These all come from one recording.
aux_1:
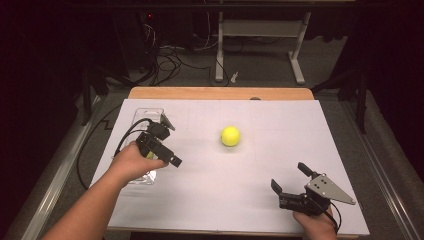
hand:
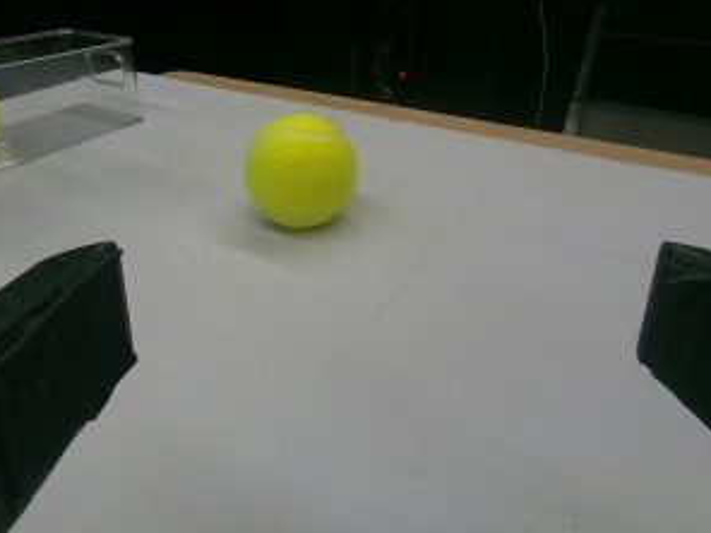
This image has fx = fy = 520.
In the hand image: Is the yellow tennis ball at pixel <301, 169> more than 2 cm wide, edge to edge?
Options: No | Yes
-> Yes
